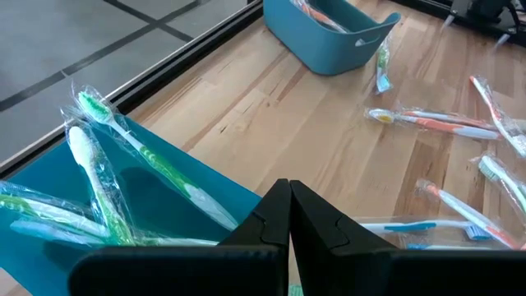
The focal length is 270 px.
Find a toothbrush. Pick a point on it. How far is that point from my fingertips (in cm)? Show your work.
Where the fingertips would meet: at (289, 196), depth ≈ 11.0 cm
Toothbrush: at (386, 116), depth ≈ 35.9 cm
Forward = object depth - fingertip depth = 35.9 - 11.0 = 24.9 cm
Right of the fingertips ≈ 15.5 cm
Down from the fingertips ≈ -6.5 cm
Distance = √(forward² + right² + down²) = √(24.9² + 15.5² + (-6.5)²) = 30.0 cm
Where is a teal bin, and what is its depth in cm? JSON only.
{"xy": [333, 52], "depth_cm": 36.4}
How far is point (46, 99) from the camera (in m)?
1.421
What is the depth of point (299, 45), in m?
0.401
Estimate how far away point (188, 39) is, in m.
1.891
